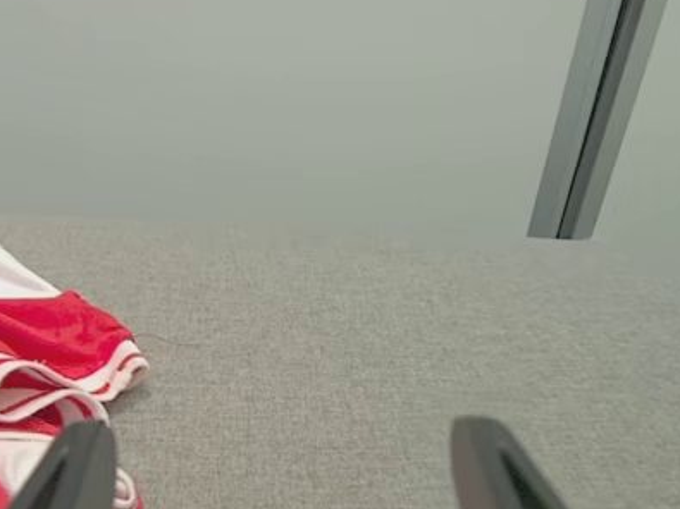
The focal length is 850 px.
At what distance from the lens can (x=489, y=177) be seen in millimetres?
750

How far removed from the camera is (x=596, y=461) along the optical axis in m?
0.27

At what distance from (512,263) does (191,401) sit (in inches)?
7.60

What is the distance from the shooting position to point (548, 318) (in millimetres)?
364

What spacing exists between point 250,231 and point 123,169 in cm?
31.2

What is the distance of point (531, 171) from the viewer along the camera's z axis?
75.1 centimetres

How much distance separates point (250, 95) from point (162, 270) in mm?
346

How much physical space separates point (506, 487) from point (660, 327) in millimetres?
300

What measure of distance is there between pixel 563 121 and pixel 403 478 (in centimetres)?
53.6

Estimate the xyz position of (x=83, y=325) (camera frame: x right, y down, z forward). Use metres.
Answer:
(-0.088, 0.025, 0.289)

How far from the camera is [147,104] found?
689 mm

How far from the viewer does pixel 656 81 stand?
73.6 centimetres

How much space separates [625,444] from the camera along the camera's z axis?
284mm

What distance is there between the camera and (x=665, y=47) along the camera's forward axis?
72.4 cm

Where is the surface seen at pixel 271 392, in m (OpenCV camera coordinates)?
(-0.024, 0.049, 0.291)

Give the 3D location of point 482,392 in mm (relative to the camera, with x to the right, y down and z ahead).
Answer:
(50, 50, 303)

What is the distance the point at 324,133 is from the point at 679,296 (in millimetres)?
379

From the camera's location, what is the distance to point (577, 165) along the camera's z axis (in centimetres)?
76.3
